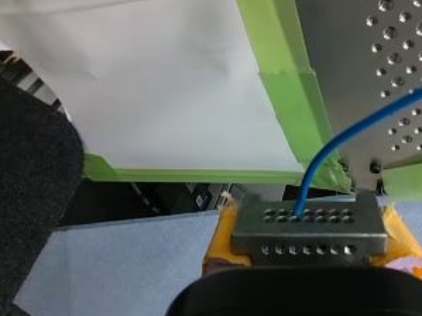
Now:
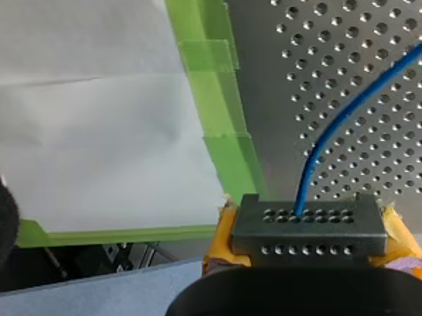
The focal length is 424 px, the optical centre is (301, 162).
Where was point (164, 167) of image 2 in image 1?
[219, 106]
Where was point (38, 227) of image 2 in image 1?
[105, 163]
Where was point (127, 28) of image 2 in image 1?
out of view
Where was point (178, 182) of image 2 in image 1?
[235, 124]
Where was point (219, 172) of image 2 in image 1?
[279, 114]
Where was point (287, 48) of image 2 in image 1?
out of view
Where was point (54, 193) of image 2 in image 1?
[115, 130]
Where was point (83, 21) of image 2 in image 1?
out of view
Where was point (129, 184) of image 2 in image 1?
[185, 123]
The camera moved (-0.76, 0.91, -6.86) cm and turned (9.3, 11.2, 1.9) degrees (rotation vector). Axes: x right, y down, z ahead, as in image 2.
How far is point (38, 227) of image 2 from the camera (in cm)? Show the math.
In image 1: (105, 163)
Lens distortion: small
With the camera's turn undone = (105, 163) rotated by (-9.3, -11.2, -1.9) degrees = (-10, 246)
Parallax in x = -10 - 38 = -48 px
Pixels from centre = -10 - 301 = -311 px
Depth = (focal length * move right - pixels from centre * move ahead) / parallax = (424 * (-0.76) - (-311) * (-6.86)) / (-48) = (-322.24 - 2133.46) / (-48) = -2455.7 / (-48) = 51.2 cm
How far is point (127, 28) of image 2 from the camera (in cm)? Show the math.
In image 1: out of view, so can't triangulate
Depth by eye ≈ 32.3 cm
